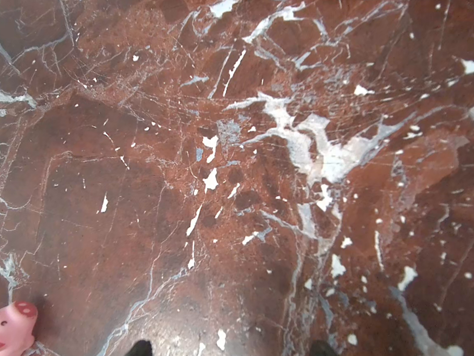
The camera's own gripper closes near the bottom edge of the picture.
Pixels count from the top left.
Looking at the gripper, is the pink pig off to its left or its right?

left

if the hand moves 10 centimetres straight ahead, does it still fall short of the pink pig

no

